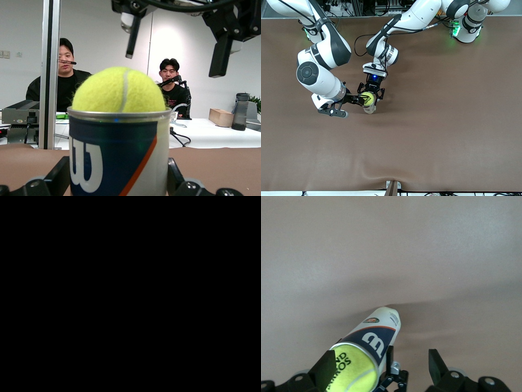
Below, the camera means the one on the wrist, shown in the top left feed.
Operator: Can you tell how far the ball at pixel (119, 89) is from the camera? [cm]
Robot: 10.3 centimeters
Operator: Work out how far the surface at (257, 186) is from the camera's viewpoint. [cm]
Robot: 43.5 centimeters
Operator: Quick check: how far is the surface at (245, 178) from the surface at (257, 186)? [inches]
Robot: 1.6 inches
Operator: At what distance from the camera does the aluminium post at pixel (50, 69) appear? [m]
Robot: 0.487 meters
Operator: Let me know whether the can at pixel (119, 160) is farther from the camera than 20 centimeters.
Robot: no
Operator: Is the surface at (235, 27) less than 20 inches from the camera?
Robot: yes
